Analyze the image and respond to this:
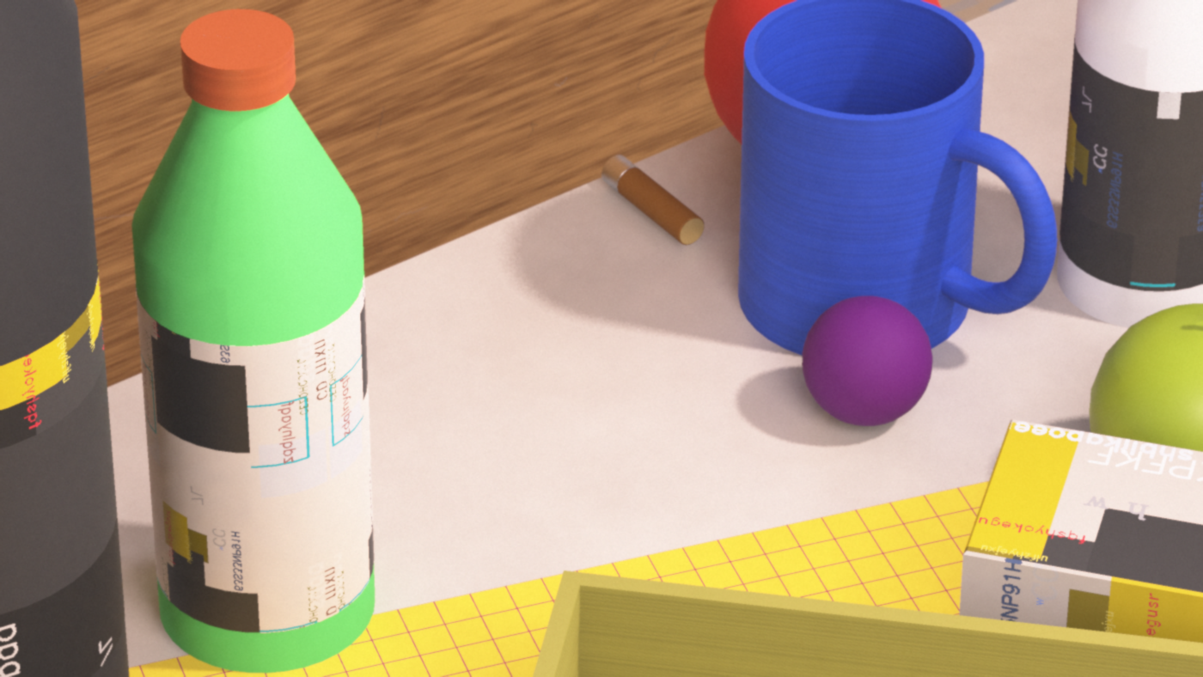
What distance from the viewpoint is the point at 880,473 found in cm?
136.1

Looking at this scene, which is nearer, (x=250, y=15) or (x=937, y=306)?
(x=250, y=15)

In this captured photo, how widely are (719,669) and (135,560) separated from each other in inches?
7.89

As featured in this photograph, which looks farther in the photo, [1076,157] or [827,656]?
[1076,157]

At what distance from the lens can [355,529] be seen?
127.4cm

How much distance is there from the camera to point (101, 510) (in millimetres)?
1202

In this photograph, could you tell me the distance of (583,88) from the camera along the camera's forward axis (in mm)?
1815

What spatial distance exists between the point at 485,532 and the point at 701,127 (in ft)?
1.832

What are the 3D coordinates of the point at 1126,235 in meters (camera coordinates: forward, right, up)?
(1.402, 0.163, 0.032)

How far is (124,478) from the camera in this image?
1.358 meters

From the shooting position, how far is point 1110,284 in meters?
1.415

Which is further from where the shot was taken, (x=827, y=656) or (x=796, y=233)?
(x=796, y=233)

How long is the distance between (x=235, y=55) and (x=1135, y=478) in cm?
27.2

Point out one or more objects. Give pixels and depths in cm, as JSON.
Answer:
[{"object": "ball", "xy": [867, 361], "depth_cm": 135.3}, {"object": "battery", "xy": [652, 199], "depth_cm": 146.2}]

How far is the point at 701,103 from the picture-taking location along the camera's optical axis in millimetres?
1864

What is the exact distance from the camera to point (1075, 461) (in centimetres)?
124.2

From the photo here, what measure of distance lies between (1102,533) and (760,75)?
222mm

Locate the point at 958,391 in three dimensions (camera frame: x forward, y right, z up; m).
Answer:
(1.394, 0.110, -0.016)
